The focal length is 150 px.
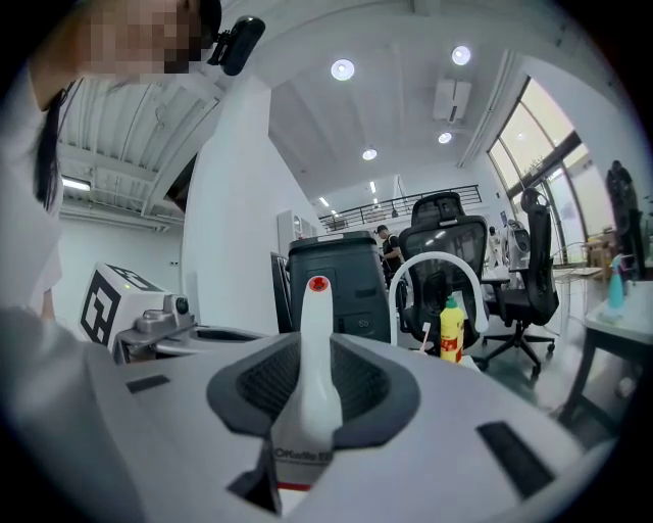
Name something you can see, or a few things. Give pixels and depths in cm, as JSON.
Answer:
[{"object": "faucet", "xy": [432, 257], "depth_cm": 29.0}]

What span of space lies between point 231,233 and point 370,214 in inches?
241.39

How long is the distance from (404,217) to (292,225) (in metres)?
4.948

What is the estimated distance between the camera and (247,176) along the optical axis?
597 mm

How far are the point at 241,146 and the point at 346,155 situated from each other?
17.572ft

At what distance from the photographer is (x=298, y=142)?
416.5cm

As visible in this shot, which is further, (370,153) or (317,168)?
(317,168)

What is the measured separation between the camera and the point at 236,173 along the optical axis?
21.14 inches

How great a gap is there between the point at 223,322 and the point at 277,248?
1804mm

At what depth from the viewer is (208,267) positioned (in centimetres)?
49.3

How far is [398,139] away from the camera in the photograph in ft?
12.964

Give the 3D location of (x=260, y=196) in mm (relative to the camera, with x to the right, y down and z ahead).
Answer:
(-276, -298, 665)

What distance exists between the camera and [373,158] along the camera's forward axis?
4.809 meters

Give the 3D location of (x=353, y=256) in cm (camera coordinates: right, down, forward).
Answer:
(17.6, -1.8, 79.3)

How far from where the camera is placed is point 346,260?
79.3 cm

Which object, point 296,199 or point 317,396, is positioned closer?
point 317,396

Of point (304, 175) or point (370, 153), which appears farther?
point (304, 175)

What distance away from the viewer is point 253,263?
574mm
